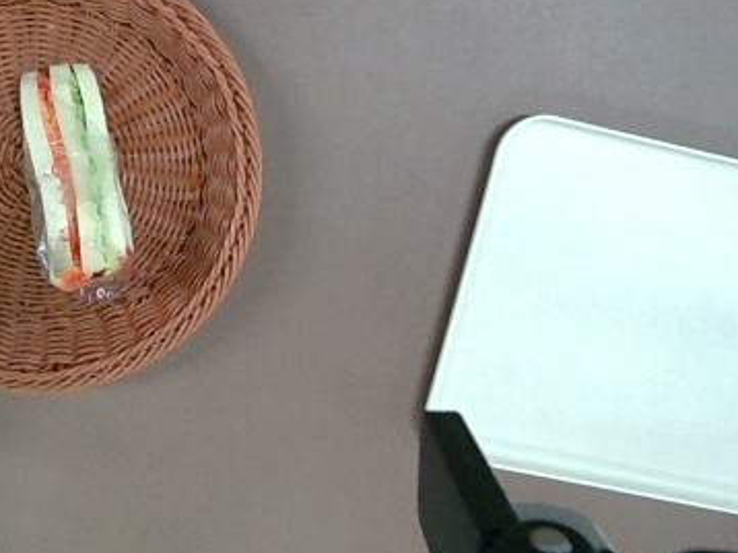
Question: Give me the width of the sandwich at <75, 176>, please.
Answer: About 2.0 in.

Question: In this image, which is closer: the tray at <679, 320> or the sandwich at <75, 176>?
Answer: That would be the sandwich.

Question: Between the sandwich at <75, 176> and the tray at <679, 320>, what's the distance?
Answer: It comes to 17.9 in.

